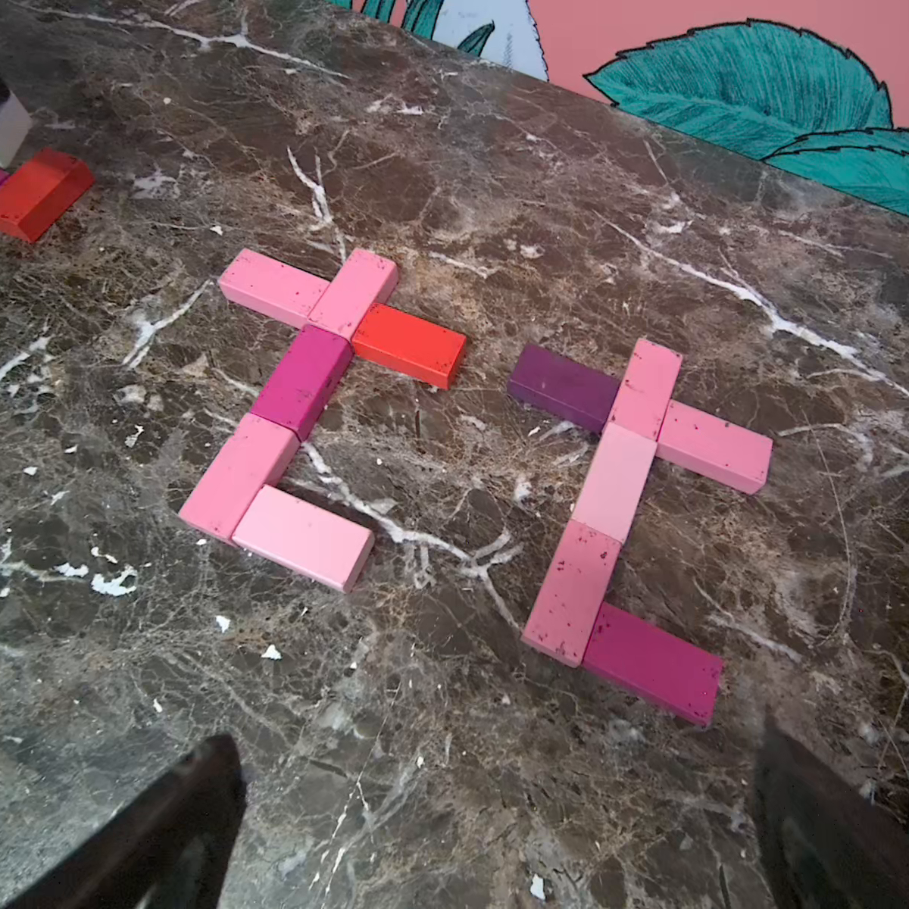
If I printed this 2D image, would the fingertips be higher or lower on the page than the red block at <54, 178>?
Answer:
Lower.
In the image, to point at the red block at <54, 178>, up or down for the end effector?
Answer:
Up.
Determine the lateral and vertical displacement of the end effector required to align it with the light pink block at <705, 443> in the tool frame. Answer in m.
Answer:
Right: 0.115 m / down: 0.028 m.
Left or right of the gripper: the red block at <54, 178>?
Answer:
Left.
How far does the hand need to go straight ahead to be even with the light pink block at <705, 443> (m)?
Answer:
0.197 m.
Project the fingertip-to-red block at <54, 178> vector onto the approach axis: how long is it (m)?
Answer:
0.302 m.
